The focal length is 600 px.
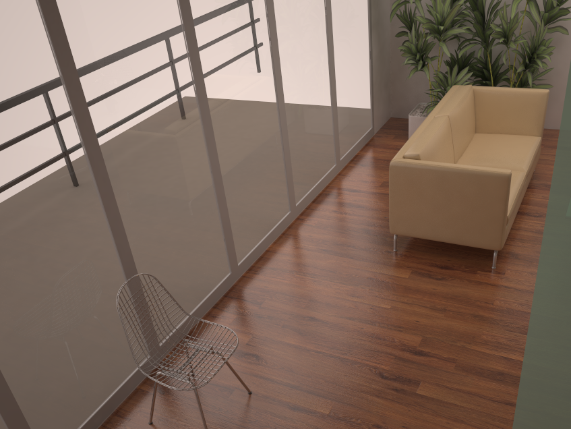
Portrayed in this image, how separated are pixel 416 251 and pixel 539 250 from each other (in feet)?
3.07

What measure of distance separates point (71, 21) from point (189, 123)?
1.08 m

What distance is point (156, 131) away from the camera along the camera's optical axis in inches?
144

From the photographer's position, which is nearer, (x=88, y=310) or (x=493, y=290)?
(x=88, y=310)

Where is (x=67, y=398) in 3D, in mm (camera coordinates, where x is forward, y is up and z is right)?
(3257, -1031, -1231)

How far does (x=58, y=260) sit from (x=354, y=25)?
13.4 ft

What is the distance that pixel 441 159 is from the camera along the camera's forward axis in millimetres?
4798

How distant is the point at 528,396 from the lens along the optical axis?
2347 millimetres

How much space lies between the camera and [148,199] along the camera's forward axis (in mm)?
3666

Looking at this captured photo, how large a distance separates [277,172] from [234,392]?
6.75 feet

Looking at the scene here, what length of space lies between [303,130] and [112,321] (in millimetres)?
2632

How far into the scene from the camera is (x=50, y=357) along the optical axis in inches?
123

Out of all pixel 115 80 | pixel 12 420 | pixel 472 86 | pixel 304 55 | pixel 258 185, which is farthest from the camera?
pixel 472 86

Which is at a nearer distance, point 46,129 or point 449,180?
point 46,129

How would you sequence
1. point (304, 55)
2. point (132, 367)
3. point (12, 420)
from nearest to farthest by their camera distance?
point (12, 420), point (132, 367), point (304, 55)

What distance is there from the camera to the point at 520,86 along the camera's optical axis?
630 centimetres

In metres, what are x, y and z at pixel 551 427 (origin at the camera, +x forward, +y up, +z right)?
(2.37, -0.87, 1.09)

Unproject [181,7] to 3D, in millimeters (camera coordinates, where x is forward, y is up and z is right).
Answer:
(3703, 1233, -627)

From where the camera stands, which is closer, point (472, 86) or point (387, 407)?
point (387, 407)

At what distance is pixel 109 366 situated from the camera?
3536mm

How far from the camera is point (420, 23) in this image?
6.41m

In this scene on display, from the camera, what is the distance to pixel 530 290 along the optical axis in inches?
167

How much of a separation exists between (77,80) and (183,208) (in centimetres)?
118
